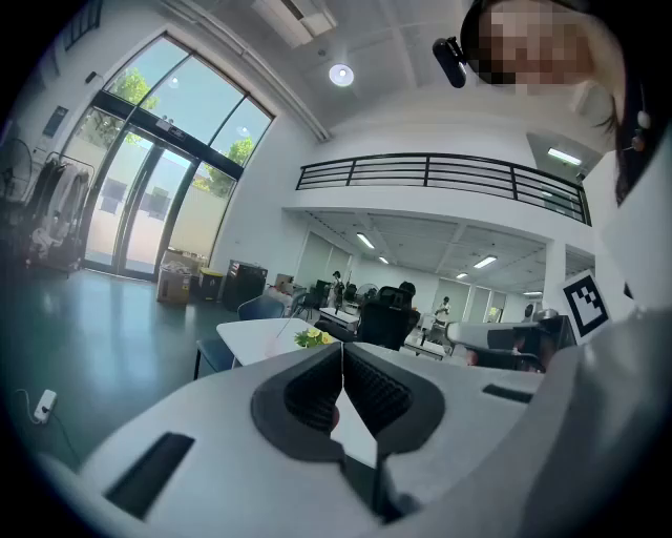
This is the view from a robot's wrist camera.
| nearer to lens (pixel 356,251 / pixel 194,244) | pixel 194,244 |
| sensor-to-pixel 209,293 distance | 2.32m |
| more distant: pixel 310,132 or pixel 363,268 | pixel 363,268 |
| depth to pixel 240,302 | 2.47m |
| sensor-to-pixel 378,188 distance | 2.43m |
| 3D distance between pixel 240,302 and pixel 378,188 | 3.04m |
